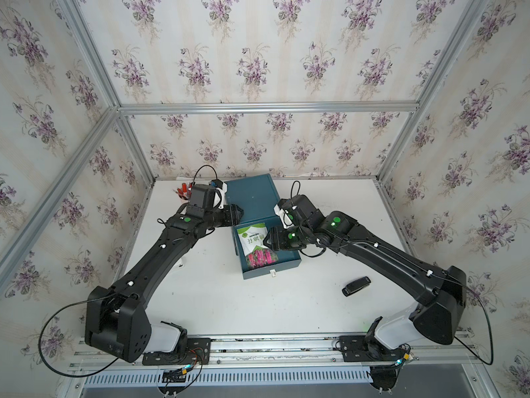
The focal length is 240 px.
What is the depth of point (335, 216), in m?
0.545
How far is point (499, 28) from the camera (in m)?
0.681
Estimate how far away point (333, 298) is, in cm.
85.7
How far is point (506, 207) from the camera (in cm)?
66.9
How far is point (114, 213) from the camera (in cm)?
97.0
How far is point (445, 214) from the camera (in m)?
0.877
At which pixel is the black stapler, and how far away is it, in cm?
(360, 283), 83.7 cm
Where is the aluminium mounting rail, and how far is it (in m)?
(362, 350), 0.740 m
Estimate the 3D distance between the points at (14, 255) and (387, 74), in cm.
122.9
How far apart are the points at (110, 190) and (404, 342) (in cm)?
106.1
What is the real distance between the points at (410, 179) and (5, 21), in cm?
138.5
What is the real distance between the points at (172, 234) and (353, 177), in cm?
101.5
